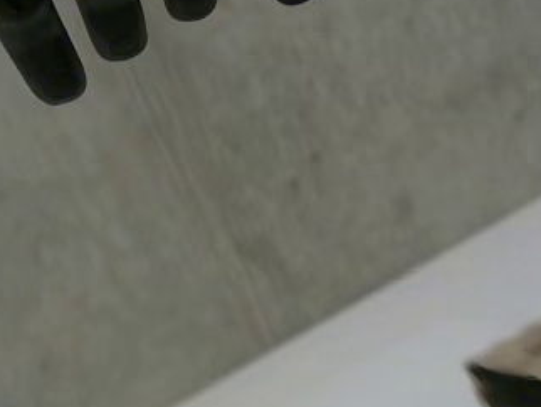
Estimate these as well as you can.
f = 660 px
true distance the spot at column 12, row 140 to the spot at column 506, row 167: 22.2 inches
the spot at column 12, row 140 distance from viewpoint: 25.1 inches
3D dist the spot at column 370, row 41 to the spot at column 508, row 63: 7.5 inches
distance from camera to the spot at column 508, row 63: 32.1 inches
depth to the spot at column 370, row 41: 29.8 inches
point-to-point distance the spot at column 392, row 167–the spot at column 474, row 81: 6.2 inches
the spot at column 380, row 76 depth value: 29.9 inches
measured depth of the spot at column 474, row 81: 31.5 inches
